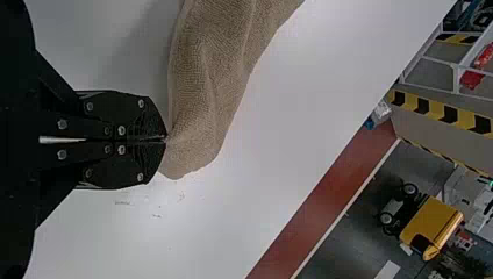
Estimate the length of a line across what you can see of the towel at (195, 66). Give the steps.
Physical size ≈ 8.4 cm
Edges: (169, 52), (244, 93)
Apparent size = √((244 - 169)² + (93 - 52)²) = 85 px
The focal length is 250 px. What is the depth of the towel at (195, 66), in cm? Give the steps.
Depth = focal length × physical size / apparent size = 250 × 8.4 / 85 = 24.7 cm
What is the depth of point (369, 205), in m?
3.162
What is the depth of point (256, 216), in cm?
42.3
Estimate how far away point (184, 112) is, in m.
0.230
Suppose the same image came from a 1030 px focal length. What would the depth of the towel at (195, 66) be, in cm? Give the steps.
Depth = focal length × physical size / apparent size = 1030 × 8.4 / 85 = 101.8 cm
